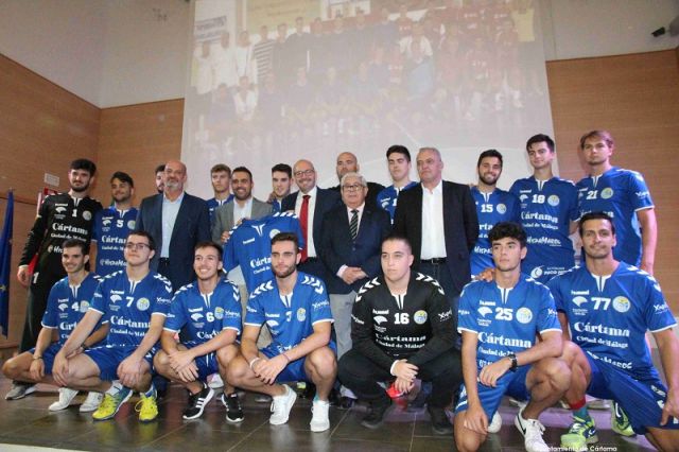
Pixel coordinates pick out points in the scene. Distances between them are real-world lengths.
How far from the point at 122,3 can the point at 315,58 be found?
4.43 m

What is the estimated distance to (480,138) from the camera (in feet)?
18.3

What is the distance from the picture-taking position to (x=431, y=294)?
284 centimetres

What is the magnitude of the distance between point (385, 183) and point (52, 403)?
14.1ft

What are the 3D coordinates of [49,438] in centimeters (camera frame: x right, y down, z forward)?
(-183, 134, 269)

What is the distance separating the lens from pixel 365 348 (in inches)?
112

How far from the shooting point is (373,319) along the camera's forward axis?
2.92 meters

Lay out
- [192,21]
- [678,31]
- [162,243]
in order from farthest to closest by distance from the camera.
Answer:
[192,21], [678,31], [162,243]

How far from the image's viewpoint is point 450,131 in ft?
18.7

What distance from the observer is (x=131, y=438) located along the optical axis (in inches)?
106

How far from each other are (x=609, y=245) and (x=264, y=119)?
4965mm

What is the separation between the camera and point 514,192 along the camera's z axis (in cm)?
379

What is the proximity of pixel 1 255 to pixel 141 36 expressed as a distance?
4.51m

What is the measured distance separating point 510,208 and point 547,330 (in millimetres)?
1329

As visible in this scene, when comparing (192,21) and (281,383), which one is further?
(192,21)

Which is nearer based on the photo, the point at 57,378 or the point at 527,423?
the point at 527,423

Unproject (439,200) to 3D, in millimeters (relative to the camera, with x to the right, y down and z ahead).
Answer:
(818, -212, 3475)

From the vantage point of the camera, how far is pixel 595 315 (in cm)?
263

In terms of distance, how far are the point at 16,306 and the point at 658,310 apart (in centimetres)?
749

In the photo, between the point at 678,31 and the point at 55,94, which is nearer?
the point at 678,31

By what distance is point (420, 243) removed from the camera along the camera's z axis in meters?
3.38

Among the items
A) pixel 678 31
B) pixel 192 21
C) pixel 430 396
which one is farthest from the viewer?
pixel 192 21

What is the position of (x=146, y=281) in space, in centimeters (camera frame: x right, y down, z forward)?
(-158, 46, 350)
